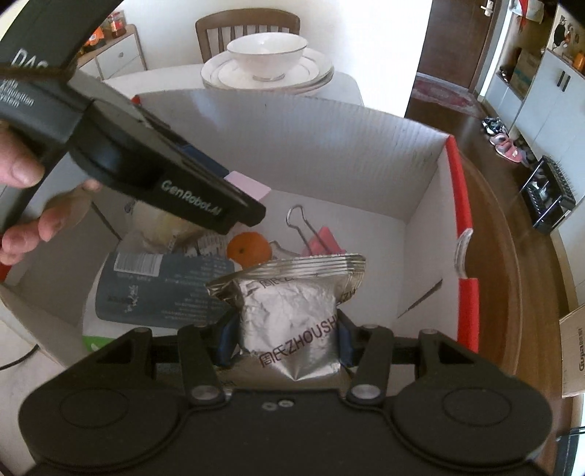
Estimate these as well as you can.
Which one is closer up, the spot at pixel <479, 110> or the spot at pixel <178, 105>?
spot at pixel <178, 105>
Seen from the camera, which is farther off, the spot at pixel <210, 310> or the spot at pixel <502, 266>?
spot at pixel <502, 266>
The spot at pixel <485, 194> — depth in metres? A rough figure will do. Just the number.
0.23
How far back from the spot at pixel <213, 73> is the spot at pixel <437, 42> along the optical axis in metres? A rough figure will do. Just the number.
1.39
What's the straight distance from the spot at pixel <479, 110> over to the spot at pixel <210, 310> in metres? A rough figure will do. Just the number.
2.87
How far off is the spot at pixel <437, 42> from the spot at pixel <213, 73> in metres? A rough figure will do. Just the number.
2.70
